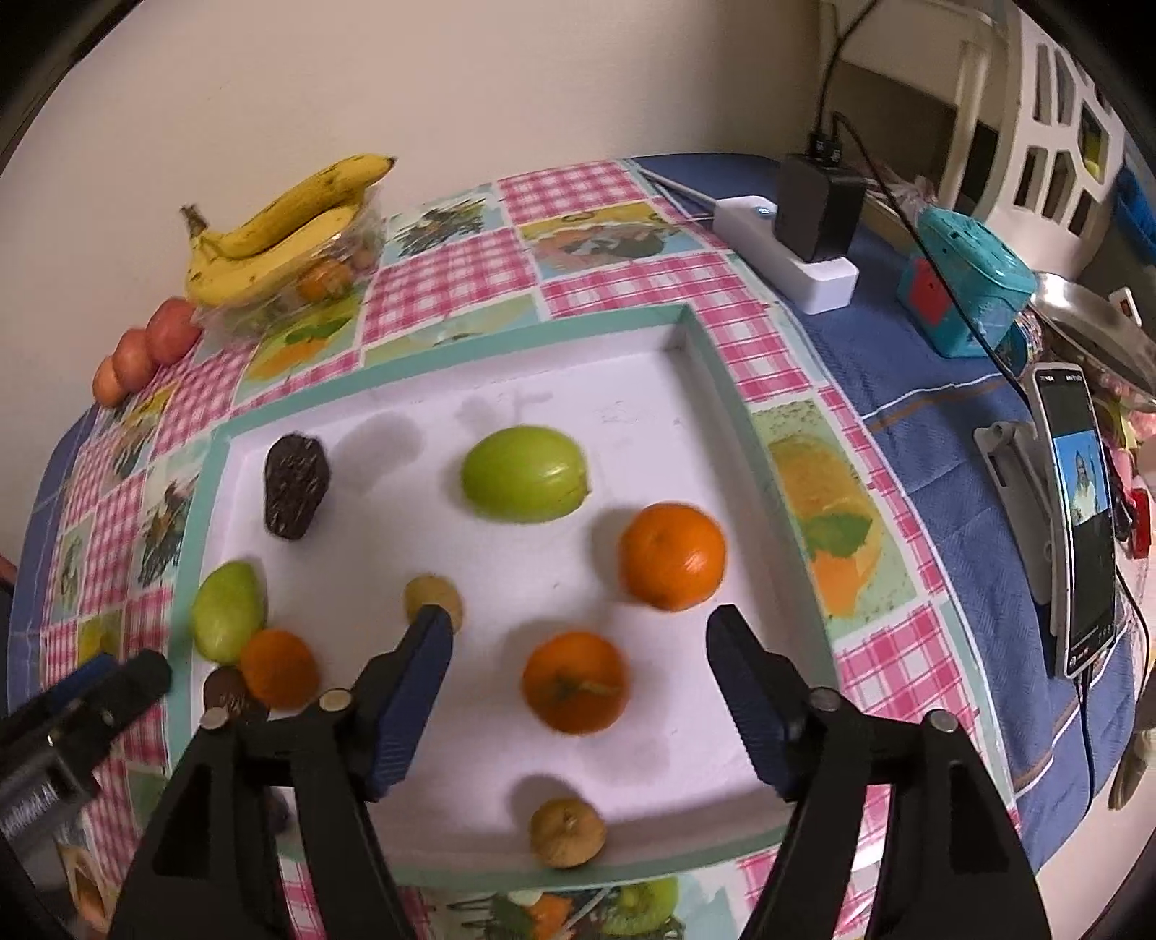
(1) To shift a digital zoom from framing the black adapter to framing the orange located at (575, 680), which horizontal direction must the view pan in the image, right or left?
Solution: left
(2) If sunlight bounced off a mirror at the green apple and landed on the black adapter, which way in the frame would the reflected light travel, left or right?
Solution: right
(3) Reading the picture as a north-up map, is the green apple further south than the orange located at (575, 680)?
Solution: no
